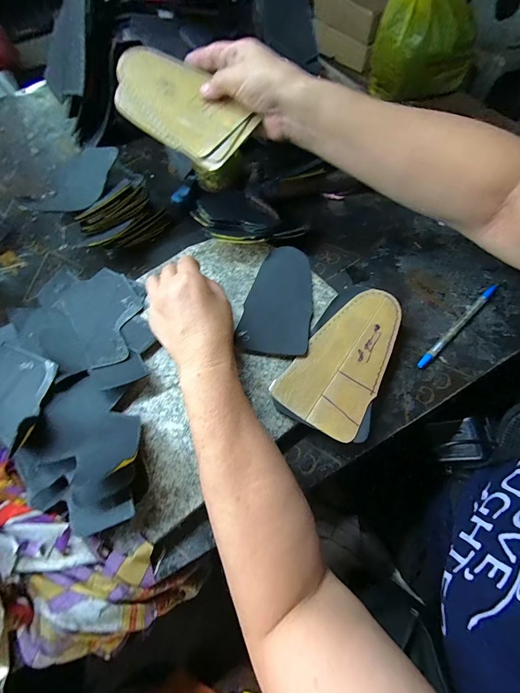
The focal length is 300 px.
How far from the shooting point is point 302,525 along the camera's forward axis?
24.4 cm

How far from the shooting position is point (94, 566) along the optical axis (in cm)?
25.7

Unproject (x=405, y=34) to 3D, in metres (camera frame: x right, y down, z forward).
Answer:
(0.387, -0.833, 0.810)

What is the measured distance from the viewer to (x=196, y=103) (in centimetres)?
32.7

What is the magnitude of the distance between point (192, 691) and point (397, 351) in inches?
18.90

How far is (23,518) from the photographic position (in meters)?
0.26

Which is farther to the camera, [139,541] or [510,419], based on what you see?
[510,419]

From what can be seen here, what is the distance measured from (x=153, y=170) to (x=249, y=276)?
1.015ft

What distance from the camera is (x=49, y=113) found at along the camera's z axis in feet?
2.11

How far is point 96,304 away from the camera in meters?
0.37

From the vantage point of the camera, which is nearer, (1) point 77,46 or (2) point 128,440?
(2) point 128,440

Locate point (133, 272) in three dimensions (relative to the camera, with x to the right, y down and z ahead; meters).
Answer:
(-0.179, -0.105, 0.430)

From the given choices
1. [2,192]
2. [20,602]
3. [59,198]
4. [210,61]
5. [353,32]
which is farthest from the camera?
[353,32]

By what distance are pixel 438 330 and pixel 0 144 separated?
86.1cm

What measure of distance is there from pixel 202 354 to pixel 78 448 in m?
0.14

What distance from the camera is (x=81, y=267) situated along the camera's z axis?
0.45 metres

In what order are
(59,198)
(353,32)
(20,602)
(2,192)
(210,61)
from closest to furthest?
(20,602) < (210,61) < (59,198) < (2,192) < (353,32)

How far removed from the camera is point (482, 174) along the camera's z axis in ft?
0.87

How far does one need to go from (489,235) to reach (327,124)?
0.622 ft

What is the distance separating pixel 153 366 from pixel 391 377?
0.867 feet

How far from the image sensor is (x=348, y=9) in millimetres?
911

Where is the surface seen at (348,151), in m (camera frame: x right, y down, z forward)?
(0.088, -0.194, 0.301)

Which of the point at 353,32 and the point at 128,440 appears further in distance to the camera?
the point at 353,32
